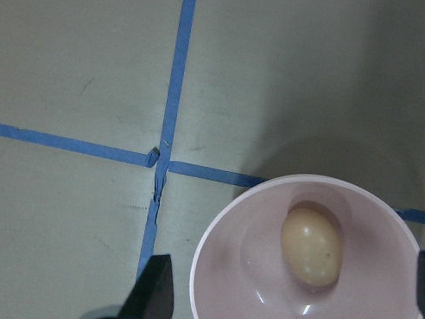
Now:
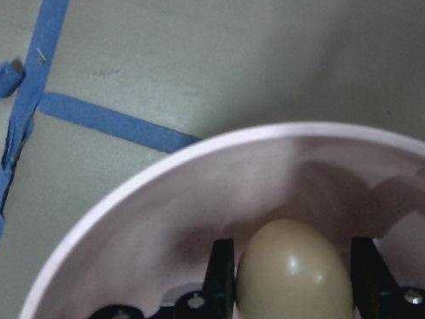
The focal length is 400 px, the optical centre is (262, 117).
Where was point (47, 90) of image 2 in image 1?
[171, 160]
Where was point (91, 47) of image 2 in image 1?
[190, 136]
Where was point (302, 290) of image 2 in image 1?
[306, 244]
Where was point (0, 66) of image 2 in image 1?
[149, 151]
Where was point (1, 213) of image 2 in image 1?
[155, 223]
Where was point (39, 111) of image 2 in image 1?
[168, 171]
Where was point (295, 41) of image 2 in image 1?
[292, 120]
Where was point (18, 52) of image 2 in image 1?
[155, 143]
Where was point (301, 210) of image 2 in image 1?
[306, 207]
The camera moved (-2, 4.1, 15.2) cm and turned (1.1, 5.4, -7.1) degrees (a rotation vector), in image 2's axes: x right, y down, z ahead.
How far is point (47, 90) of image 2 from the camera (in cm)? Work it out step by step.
Match in image 1: (171, 160)
Lens distortion: small
With the camera's turn undone = (171, 160) rotated by (-1.1, -5.4, 7.1) degrees = (125, 155)
Shift in x = 125 − 47 = 78 px
Pixels from centre = 125 − 262 = -137 px
Depth = (focal length × move right − pixels from centre × move ahead) / shift = (400 × (-2) − (-137) × 15.2) / 78 = (-800 − (-2082.4)) / 78 = 1282.4 / 78 = 16.4 cm
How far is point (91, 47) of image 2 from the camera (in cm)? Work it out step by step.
Match in image 1: (190, 136)
Lens distortion: small
With the camera's turn undone = (190, 136) rotated by (-1.1, -5.4, 7.1) degrees = (148, 133)
Shift in y = 133 − 47 = 86 px
Pixels from centre = 133 − 117 = 16 px
Depth = (focal length × move down − pixels from centre × move ahead) / shift = (400 × 4.1 − 16 × 15.2) / 86 = (1640 − 243.2) / 86 = 1396.8 / 86 = 16.2 cm
